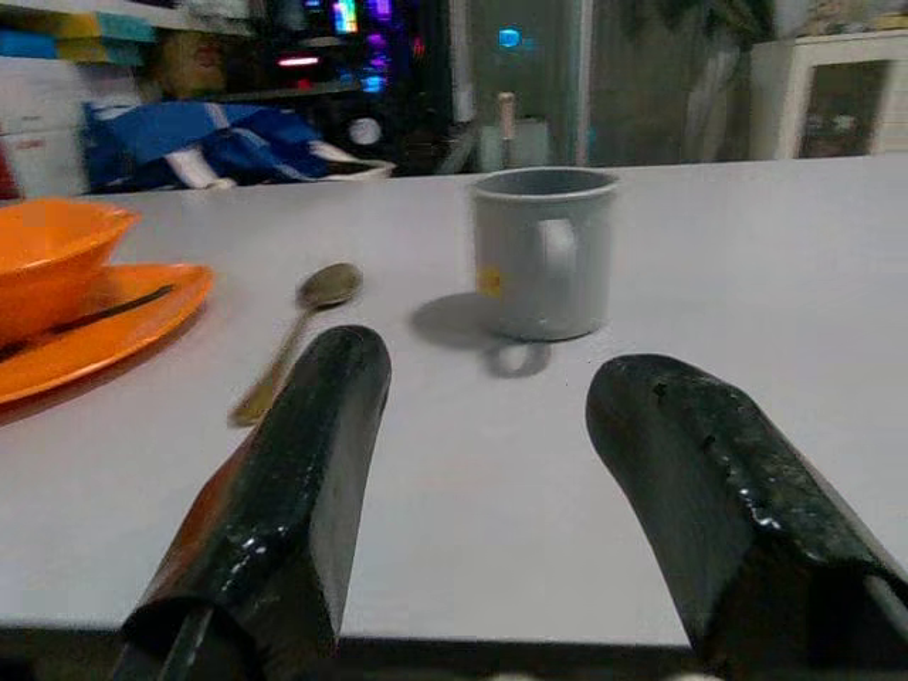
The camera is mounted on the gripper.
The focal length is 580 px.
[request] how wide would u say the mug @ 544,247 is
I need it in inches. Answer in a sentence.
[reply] The mug @ 544,247 measures 2.8 inches across.
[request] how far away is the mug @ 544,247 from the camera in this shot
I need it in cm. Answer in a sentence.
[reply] The mug @ 544,247 is at a depth of 28.1 centimetres.
